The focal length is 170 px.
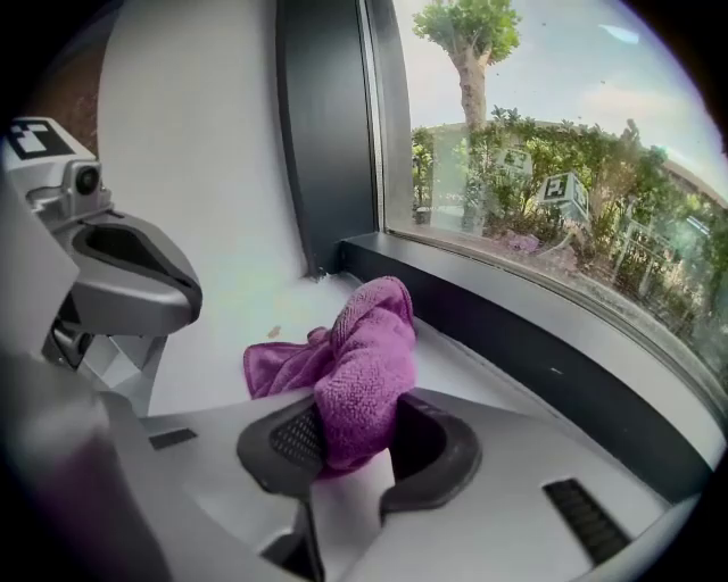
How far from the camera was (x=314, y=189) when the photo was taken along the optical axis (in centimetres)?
19.6

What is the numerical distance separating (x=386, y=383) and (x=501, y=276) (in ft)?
0.45

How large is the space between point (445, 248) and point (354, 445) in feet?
0.69

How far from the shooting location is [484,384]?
10.6cm

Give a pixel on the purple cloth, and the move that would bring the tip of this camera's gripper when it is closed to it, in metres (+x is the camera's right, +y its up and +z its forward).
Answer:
(358, 365), offset (0.004, 0.021, -0.034)

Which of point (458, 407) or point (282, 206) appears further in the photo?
point (282, 206)

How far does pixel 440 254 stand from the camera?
0.18 m

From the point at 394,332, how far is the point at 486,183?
197mm

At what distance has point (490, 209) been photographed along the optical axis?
161 mm

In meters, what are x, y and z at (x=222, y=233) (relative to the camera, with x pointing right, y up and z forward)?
(-0.195, 0.082, 0.188)

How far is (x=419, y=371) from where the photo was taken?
0.412ft

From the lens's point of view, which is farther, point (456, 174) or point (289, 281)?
point (289, 281)

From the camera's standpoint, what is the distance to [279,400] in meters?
0.07

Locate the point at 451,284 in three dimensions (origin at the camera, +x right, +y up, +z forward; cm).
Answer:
(6.8, 0.7, 13.0)

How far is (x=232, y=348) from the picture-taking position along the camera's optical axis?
15.8 centimetres

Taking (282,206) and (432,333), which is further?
(282,206)

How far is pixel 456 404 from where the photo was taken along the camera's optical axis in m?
0.06

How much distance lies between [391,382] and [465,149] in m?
0.25
